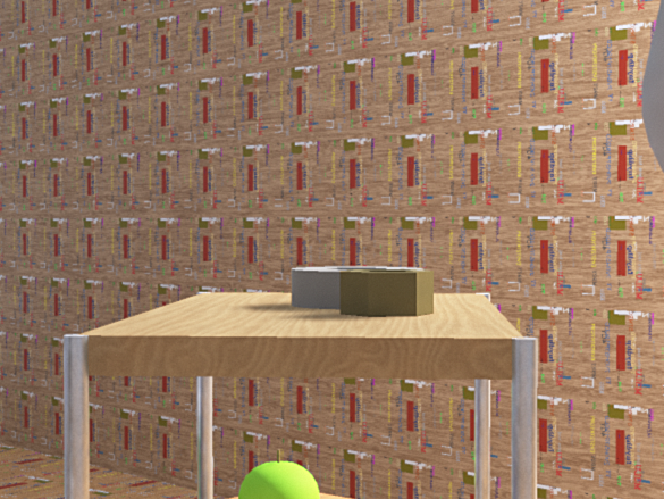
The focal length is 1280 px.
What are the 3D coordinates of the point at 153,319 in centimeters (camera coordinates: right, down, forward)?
(-7.9, 3.1, 56.8)

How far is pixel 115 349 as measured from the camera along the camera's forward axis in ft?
1.603

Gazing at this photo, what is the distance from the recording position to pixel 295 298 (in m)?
0.655

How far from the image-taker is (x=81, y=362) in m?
0.486

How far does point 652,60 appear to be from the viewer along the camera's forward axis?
26.2 centimetres

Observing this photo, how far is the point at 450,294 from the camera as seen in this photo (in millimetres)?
764

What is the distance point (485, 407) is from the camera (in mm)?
774

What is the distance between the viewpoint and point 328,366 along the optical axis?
483mm

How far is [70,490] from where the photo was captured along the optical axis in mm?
486

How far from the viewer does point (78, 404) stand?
486mm

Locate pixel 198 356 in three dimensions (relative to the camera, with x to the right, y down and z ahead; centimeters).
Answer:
(-5.1, 4.1, 48.7)

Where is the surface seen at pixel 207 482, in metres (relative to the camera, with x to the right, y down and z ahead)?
(-0.077, 0.143, 0.786)
